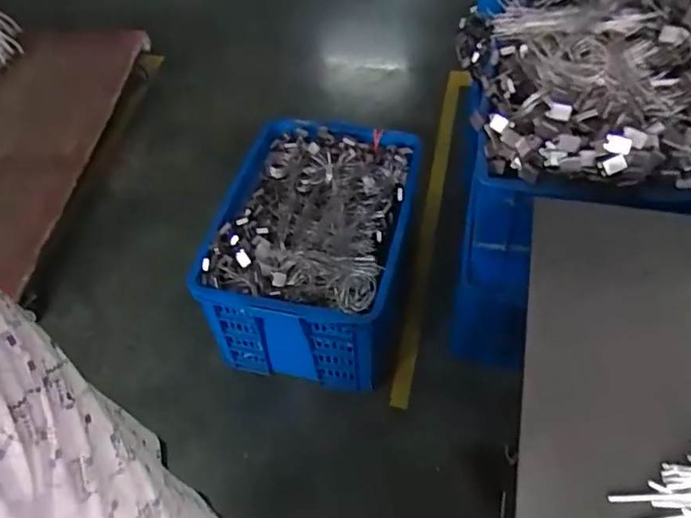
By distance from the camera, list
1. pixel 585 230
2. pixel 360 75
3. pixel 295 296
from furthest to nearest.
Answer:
pixel 360 75
pixel 295 296
pixel 585 230

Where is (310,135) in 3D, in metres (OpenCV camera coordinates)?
(-0.096, -0.334, 1.633)

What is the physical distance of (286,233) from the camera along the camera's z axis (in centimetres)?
155.1

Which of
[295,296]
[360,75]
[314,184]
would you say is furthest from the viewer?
[360,75]

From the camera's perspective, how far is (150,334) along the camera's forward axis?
5.769 feet

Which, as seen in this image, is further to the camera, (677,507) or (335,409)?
(335,409)

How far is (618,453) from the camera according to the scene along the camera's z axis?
2.053 feet

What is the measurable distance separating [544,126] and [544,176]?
0.09 metres

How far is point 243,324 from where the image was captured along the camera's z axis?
1416 millimetres

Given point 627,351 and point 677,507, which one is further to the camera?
point 627,351

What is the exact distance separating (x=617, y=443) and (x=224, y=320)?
0.98m

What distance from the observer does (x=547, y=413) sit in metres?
0.65

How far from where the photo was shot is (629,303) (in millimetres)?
731

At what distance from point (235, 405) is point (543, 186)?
1.05m

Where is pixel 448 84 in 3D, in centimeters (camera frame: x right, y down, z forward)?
(38.1, -64.5, 225.4)

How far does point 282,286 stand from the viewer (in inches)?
53.55

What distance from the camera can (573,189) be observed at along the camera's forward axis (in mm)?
1035

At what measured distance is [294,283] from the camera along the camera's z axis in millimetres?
1380

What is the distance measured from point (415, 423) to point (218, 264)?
2.016ft

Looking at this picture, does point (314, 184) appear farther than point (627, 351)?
Yes

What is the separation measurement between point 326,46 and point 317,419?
1.45m

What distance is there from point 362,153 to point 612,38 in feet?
2.19

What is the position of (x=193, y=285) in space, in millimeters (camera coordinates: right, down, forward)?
(-338, 59, 1342)
